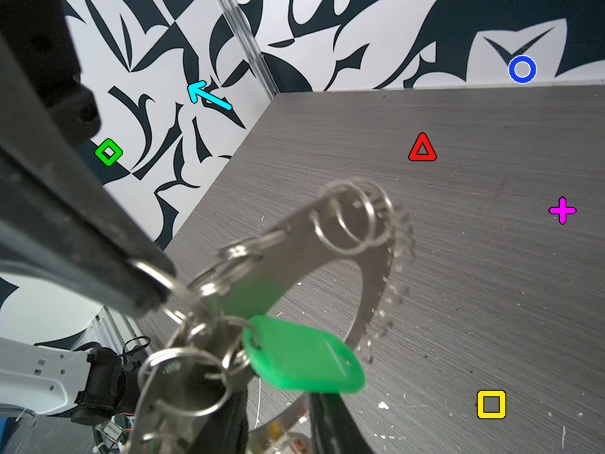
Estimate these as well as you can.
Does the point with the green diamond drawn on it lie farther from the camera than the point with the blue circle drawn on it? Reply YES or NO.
YES
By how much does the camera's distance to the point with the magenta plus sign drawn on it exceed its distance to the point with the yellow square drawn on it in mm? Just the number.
66
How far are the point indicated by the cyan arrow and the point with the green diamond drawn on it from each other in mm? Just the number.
260
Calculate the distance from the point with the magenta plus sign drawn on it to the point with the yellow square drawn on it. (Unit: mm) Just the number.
238
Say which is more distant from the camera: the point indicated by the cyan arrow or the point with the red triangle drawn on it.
point indicated by the cyan arrow
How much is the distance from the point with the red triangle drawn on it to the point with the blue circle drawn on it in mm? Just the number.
196
